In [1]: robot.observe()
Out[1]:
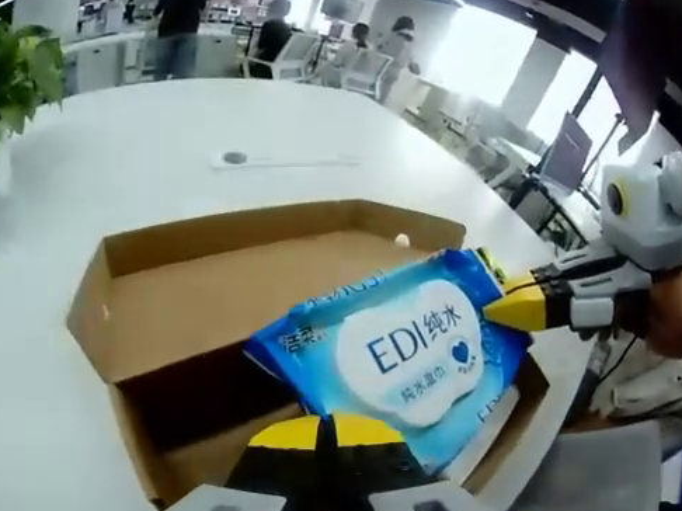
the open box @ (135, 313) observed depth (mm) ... 165
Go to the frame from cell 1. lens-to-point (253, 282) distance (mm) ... 221
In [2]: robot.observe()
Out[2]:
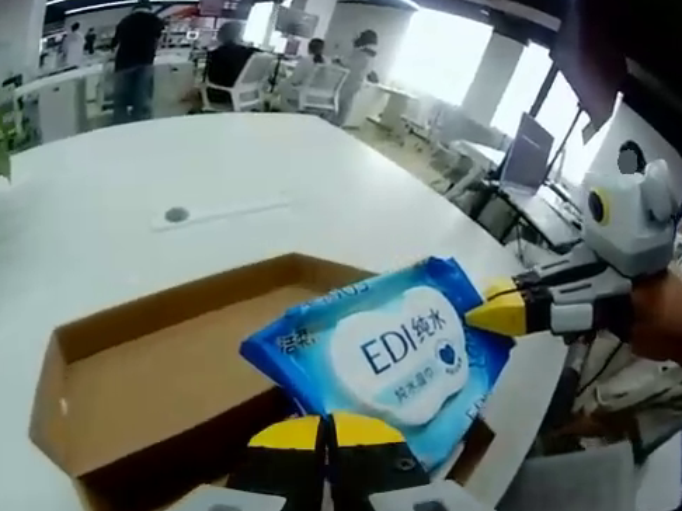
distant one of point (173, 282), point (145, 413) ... point (173, 282)
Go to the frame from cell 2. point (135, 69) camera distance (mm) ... 1672
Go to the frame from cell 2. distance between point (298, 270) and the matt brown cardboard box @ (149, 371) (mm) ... 217
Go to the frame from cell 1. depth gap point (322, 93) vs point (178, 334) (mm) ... 782
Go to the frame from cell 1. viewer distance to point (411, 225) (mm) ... 322
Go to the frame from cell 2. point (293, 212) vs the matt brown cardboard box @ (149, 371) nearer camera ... matt brown cardboard box @ (149, 371)
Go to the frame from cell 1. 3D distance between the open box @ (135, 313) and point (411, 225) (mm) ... 279
